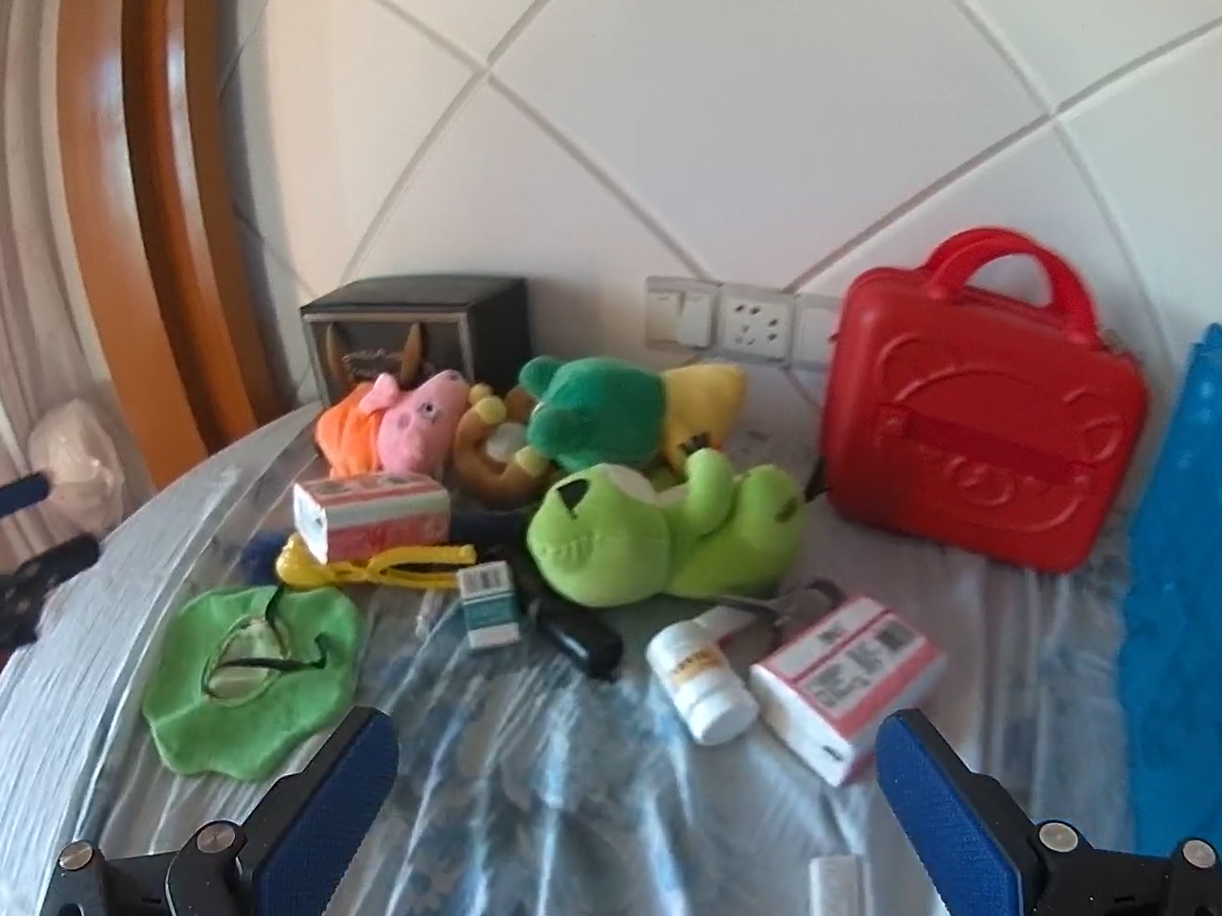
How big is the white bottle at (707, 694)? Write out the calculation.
Real size ≈ 8.5 cm
Edge pixels: (664, 630), (736, 736)
Apparent size = √((736 − 664)² + (736 − 630)²) = 128 px
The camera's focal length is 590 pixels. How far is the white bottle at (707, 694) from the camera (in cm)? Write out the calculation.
Depth = focal length × real size / apparent size = 590 × 8.5 / 128 = 39.2 cm
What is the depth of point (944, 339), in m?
0.386
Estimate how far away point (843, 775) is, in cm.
31.9
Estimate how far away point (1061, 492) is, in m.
0.403
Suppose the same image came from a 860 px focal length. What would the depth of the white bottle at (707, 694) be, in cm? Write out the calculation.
Depth = focal length × real size / apparent size = 860 × 8.5 / 128 = 57.1 cm
